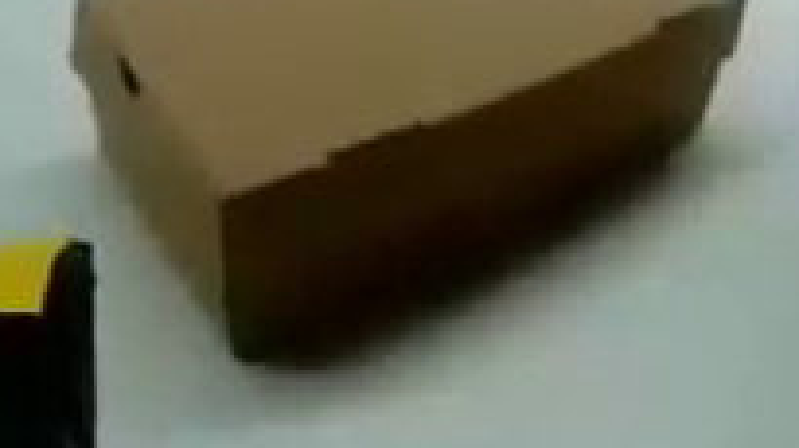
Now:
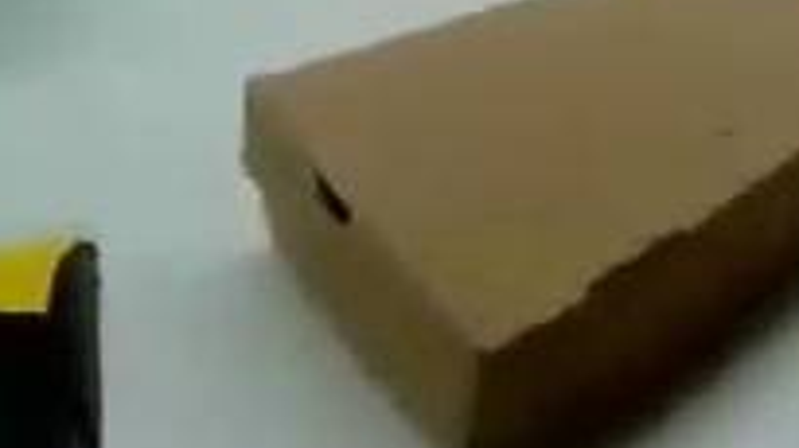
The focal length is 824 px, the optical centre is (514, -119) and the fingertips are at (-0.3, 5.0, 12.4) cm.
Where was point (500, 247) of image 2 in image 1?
[265, 125]
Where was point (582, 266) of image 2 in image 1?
[332, 143]
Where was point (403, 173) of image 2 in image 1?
[195, 62]
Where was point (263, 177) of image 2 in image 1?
[86, 73]
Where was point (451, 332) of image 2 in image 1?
[205, 186]
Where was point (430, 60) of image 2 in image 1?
out of view
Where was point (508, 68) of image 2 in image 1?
out of view
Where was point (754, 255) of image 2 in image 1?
[527, 169]
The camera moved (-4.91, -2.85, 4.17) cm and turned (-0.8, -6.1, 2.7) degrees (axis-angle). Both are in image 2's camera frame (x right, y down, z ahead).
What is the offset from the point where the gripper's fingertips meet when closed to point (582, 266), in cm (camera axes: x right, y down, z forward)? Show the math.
Same point in image 1: (332, 143)
Lens distortion: too large to triangulate
Depth by eye ≈ 22.7 cm
Right of the camera ≈ 2.0 cm
Down from the camera ≈ 11.5 cm
Offset = (right, down, depth) - fingertips = (2.0, 11.5, 22.7) - (-0.3, 5.0, 12.4) = (2.3, 6.5, 10.3) cm
Would closing now pinch that exact spot? no
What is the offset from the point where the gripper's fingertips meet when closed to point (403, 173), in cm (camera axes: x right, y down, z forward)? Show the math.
Same point in image 1: (195, 62)
Lens distortion: significant, but it mostly cancels in the depth
Corrected for the turn = (195, 62) rotated by (0.8, 6.1, -2.7) degrees = (301, 56)
Shift in y = 56 - 173 = -117 px
Pixels from centre = 56 - (-119) = 175 px
Depth = (focal length · move down - pixels from centre · move ahead) / shift = (824 · (-2.85) - 175 · 4.17) / (-117) = (-2348.4 - 729.75) / (-117) = -3078.15 / (-117) = 26.3 cm
Right of the camera ≈ -3.7 cm
Down from the camera ≈ 9.8 cm
Offset = (right, down, depth) - fingertips = (-3.7, 9.8, 26.3) - (-0.3, 5.0, 12.4) = (-3.4, 4.8, 13.9) cm
Would closing now pinch that exact spot? no
